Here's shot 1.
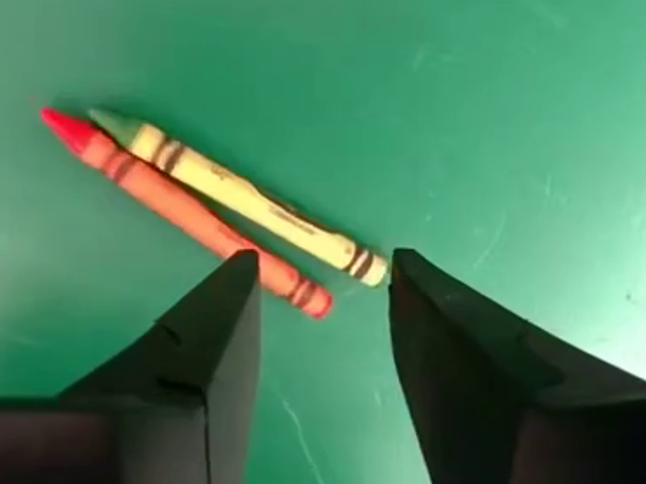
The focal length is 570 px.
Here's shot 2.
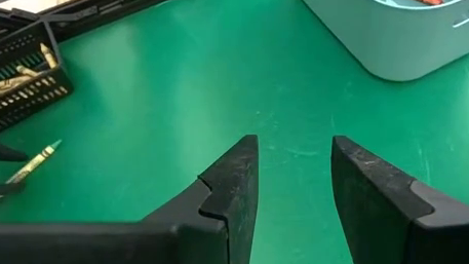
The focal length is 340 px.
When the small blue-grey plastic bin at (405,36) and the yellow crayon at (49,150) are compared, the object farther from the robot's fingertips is the yellow crayon.
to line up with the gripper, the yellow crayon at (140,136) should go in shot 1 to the right.
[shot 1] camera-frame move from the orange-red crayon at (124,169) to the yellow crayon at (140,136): 0.2 inches to the right, 0.3 inches up and 0.1 inches back
